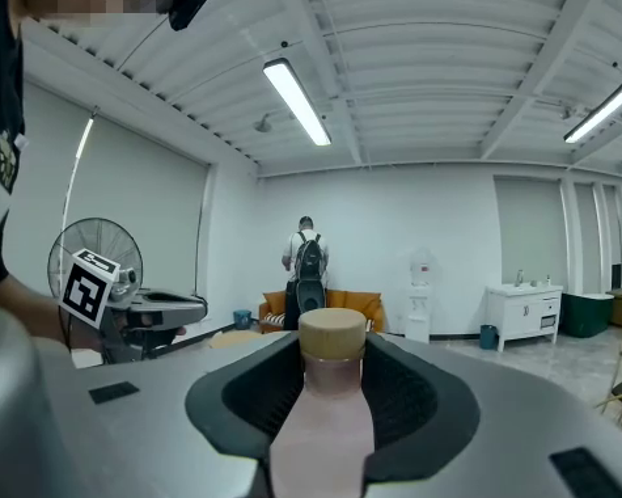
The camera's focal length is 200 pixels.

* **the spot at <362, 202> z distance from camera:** 3.1m
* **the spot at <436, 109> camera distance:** 1.7m
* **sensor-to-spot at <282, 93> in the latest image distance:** 1.4m
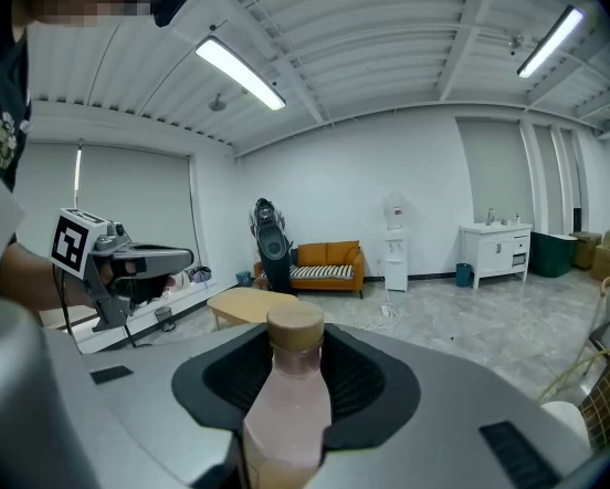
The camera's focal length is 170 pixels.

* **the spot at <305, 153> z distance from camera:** 2.8m
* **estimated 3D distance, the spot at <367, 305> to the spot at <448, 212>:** 1.9m
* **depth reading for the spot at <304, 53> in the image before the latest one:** 1.3m
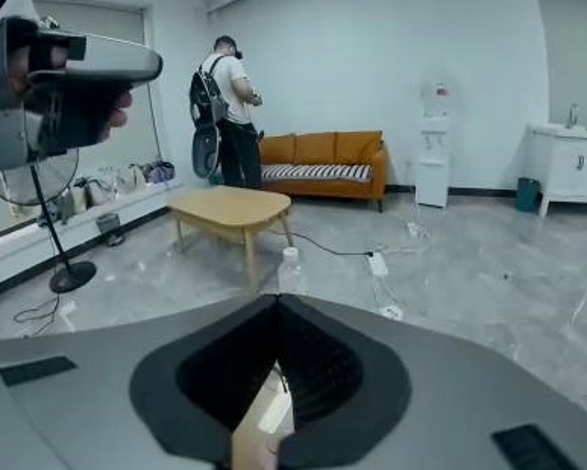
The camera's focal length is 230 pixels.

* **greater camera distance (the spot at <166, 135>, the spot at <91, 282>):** the spot at <166, 135>
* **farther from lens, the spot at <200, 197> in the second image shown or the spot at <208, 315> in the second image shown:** the spot at <200, 197> in the second image shown
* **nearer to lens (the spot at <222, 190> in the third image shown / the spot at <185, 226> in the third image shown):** the spot at <222, 190> in the third image shown
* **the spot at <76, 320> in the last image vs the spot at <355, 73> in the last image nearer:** the spot at <76, 320> in the last image
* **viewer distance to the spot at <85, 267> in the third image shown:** 1.6m
